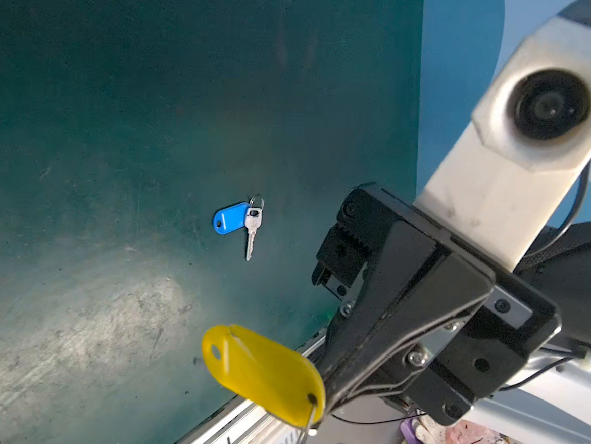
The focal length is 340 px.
Compute the position of the yellow tag relative to the camera in meters. Axis convention: x forward, y left, z up.
0.106, 0.008, -0.028
Where would the blue-tagged key be in the camera's coordinate system (x forward, y left, z up)? Give x, y, z in meters.
0.335, 0.051, 0.047
